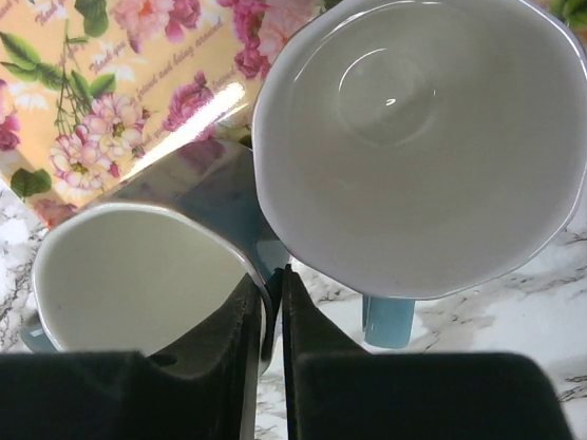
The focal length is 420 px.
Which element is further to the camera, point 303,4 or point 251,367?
point 303,4

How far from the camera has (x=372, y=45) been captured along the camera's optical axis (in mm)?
181

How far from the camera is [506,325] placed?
247mm

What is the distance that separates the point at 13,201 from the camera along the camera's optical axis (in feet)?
0.877

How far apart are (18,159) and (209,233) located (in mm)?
198

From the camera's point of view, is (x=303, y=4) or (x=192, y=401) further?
(x=303, y=4)

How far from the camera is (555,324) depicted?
0.242 meters

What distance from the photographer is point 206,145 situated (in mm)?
210

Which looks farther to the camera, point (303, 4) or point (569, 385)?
point (569, 385)

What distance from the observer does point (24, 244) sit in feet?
0.917

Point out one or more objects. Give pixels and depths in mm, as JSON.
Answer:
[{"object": "grey cup", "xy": [129, 276], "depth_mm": 165}]

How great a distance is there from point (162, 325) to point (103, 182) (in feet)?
0.391

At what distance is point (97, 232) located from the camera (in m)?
0.144

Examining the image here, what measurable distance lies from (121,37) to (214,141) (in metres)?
0.071

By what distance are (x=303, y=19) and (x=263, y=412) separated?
0.263 meters

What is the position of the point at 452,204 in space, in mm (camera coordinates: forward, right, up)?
(125, 48, 5)

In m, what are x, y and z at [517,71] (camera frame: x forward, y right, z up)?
(0.103, 0.056, 0.037)

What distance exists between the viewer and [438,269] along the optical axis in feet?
0.381
